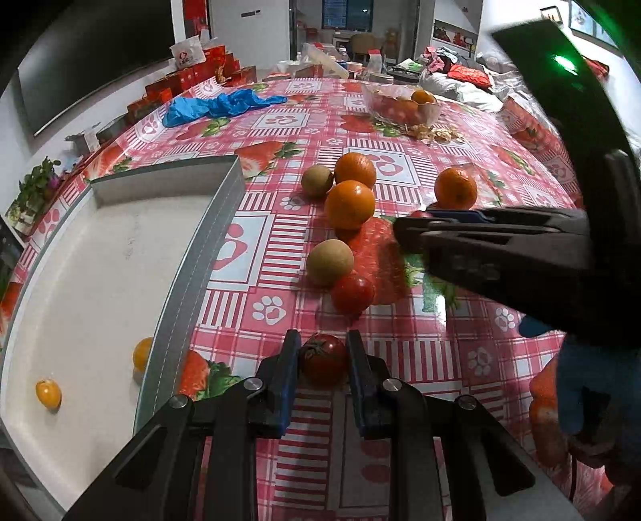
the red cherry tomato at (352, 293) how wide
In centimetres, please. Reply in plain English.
The breadth of the red cherry tomato at (352, 293) is about 2.1 centimetres.
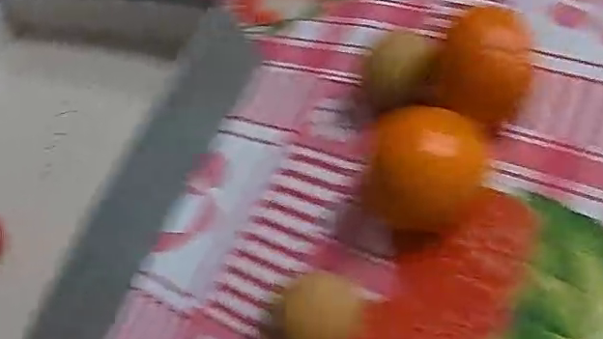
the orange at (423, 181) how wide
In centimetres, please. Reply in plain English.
The breadth of the orange at (423, 181) is about 3.0 centimetres.
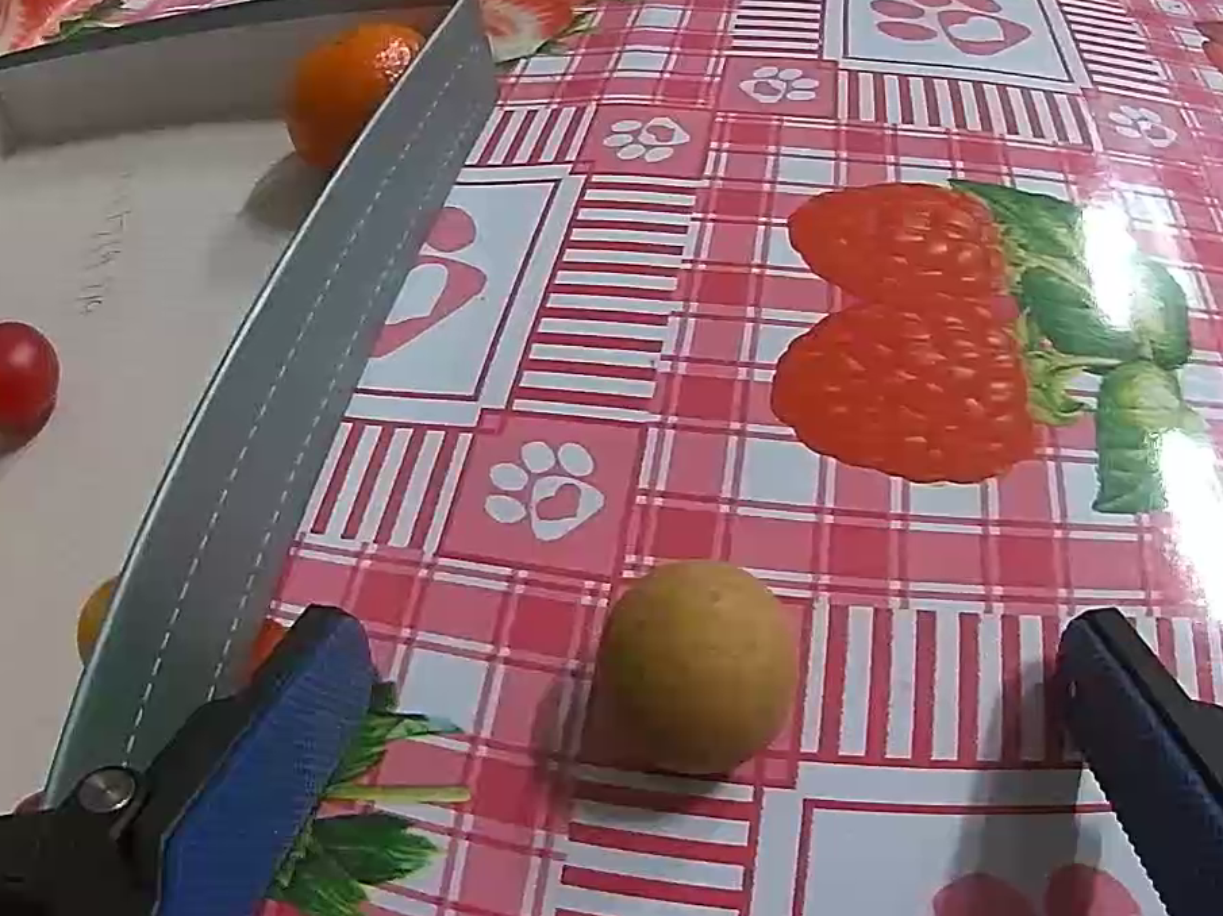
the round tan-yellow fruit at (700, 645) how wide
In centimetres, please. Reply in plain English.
The breadth of the round tan-yellow fruit at (700, 645) is about 2.4 centimetres.
